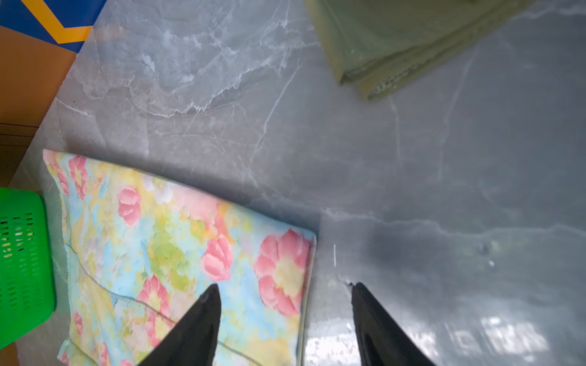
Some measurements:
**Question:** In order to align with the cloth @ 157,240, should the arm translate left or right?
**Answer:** Left

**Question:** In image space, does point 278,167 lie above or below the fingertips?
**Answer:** Above

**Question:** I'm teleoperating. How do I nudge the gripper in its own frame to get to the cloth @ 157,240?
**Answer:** 109 mm left / 38 mm down / 75 mm forward

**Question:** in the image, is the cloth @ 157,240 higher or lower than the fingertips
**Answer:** Higher

